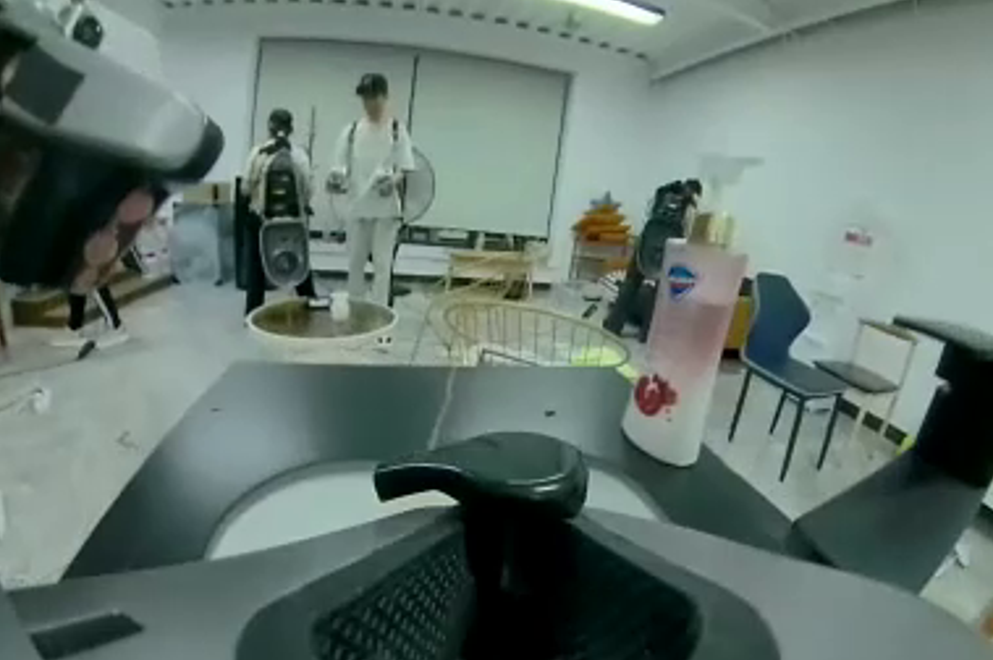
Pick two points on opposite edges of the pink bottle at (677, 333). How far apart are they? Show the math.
Real size: about 6.1 cm
Endpoints: (650, 327), (722, 345)
Size in pixels = sqrt((722 - 650)^2 + (345 - 327)^2) = 74 px
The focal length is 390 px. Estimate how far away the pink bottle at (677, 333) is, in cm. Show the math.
Depth = focal length * real size / size in pixels = 390 * 6.1 / 74 = 32.1 cm
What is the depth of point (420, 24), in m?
3.647
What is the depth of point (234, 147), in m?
3.605
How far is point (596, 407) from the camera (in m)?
0.420
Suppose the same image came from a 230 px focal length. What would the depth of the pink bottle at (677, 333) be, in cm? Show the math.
Depth = focal length * real size / size in pixels = 230 * 6.1 / 74 = 19.0 cm
